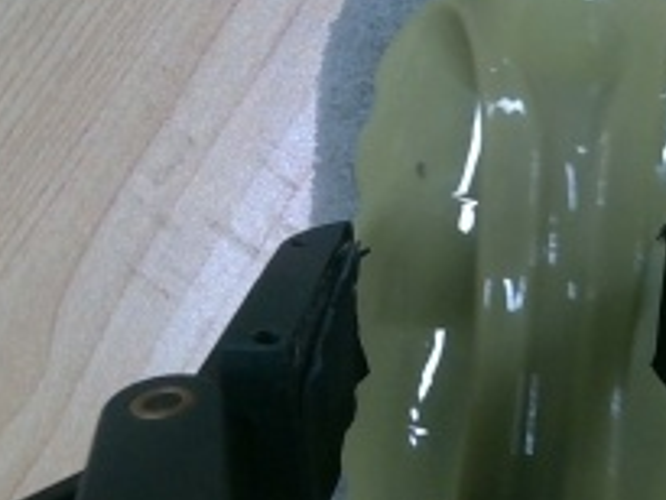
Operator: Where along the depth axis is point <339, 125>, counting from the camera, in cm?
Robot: I'd estimate 14 cm.
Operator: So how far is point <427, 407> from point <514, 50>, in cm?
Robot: I get 5 cm.
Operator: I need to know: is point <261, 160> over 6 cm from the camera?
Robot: Yep
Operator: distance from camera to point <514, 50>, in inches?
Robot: Point <514, 50> sits about 3 in away.
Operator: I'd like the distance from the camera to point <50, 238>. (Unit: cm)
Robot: It's about 16 cm away.
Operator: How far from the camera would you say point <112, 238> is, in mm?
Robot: Estimated at 157 mm.
